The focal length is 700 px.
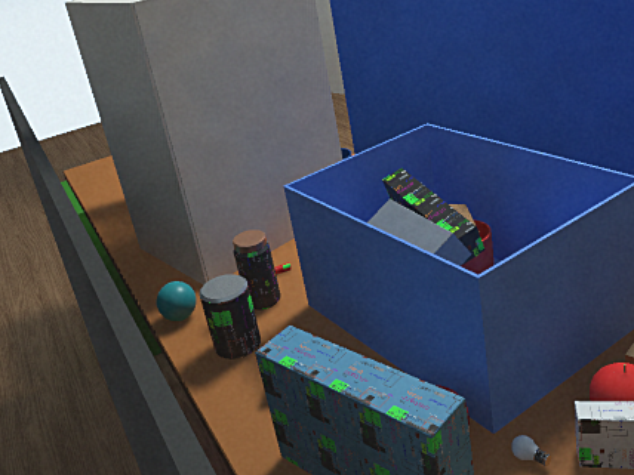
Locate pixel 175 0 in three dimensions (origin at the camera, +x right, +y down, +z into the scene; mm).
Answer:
(-228, -380, 1083)

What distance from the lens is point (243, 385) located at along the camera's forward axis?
1022mm

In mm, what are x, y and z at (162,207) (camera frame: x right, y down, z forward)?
(-287, -55, 1284)

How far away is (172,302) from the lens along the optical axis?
1.157 m

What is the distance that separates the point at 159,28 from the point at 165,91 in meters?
0.100

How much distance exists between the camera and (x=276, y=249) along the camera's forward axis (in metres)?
1.361

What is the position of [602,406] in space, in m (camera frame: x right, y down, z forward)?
(0.307, 0.180, 0.783)

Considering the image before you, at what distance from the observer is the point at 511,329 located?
2.708 ft

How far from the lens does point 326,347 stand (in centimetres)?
80.2

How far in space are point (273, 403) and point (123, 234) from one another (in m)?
0.820

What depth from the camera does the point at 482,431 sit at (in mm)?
873

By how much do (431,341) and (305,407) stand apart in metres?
0.196

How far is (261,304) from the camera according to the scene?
117.2 centimetres

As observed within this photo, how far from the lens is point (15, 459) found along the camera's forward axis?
213.9 cm

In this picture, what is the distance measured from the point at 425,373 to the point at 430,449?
274mm

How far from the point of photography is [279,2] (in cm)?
121.6
